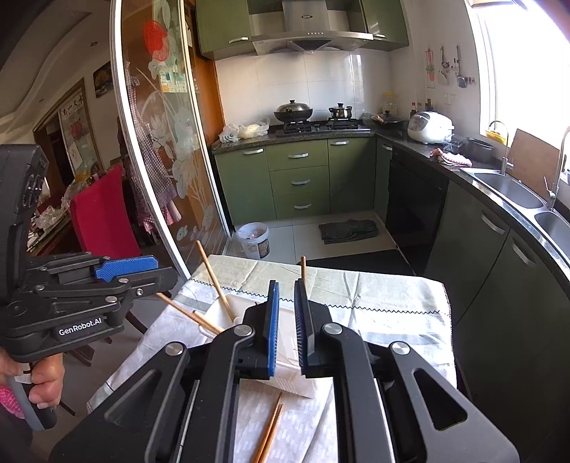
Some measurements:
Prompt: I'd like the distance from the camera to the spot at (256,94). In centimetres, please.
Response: 173.3

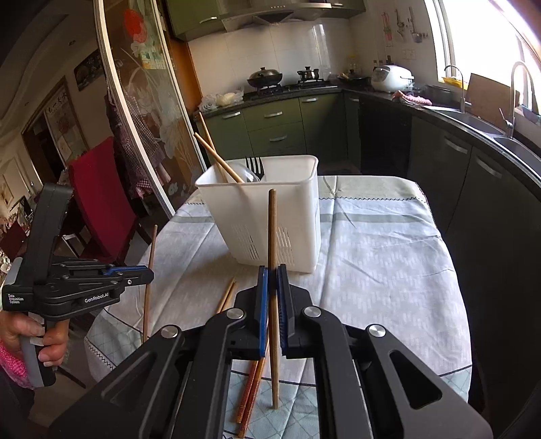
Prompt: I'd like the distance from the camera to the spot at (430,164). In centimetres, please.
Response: 72.2

